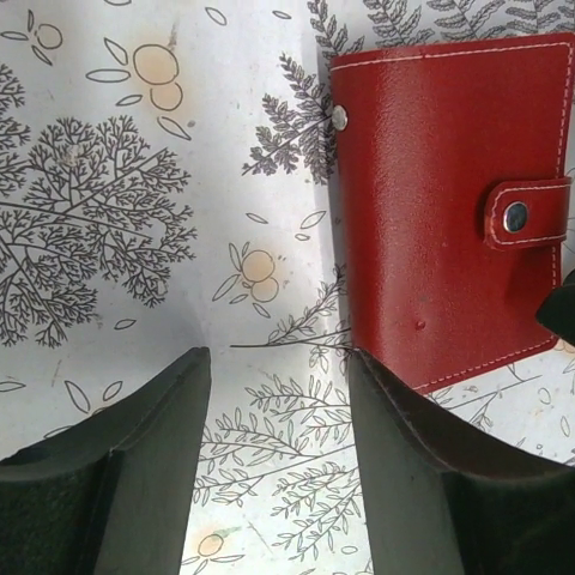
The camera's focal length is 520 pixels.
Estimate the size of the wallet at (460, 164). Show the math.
Physical span ≈ 10.3 cm
Endpoints: (450, 44), (480, 373)
Span in pixels = √((480 - 450)² + (373 - 44)²) = 330 px
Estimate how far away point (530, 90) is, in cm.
15.1
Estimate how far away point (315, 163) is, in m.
0.152
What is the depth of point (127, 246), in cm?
13.5
